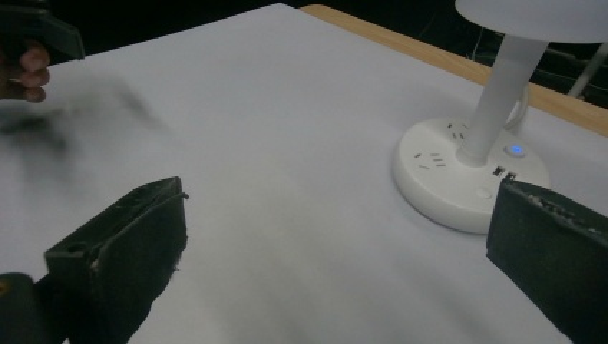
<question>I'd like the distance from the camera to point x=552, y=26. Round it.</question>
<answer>Looks like 15cm.</answer>
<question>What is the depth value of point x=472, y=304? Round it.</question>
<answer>Roughly 20cm from the viewpoint.</answer>
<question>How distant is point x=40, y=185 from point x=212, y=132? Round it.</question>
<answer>About 16cm, straight-line.</answer>
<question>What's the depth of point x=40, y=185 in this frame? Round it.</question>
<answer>Maybe 28cm.</answer>
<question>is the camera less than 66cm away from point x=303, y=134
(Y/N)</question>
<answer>Y</answer>
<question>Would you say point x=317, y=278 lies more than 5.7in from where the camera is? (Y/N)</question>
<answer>Y</answer>
